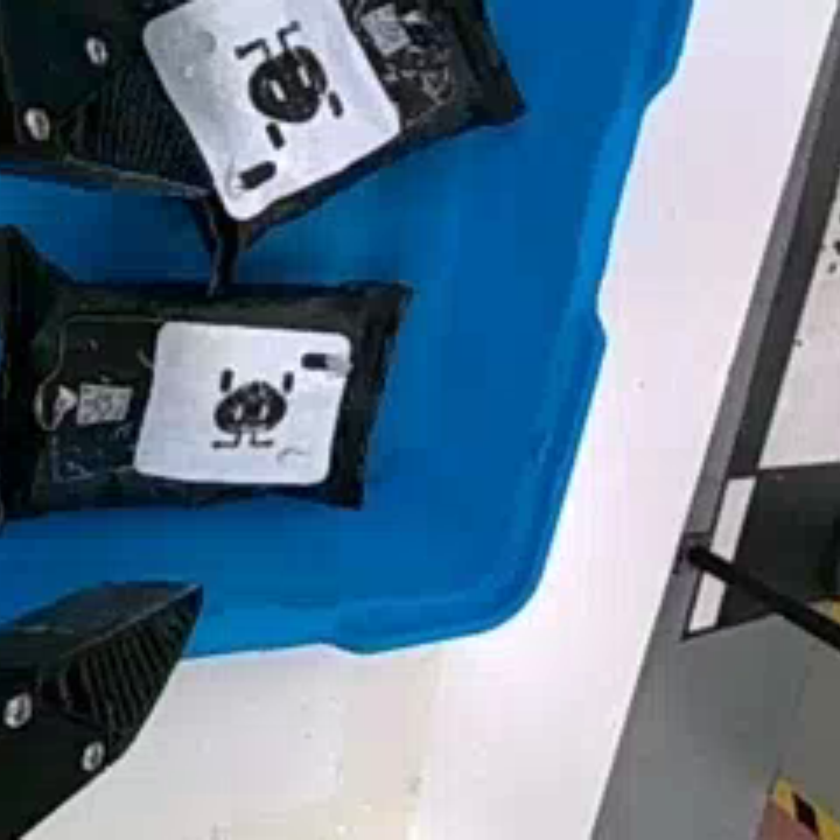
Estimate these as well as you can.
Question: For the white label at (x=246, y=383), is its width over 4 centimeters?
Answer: Yes.

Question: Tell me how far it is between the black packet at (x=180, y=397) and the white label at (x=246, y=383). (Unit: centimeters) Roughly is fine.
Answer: 2 centimeters.

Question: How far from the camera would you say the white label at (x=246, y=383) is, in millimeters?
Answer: 252 millimeters.

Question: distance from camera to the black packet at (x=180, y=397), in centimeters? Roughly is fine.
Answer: 24 centimeters.

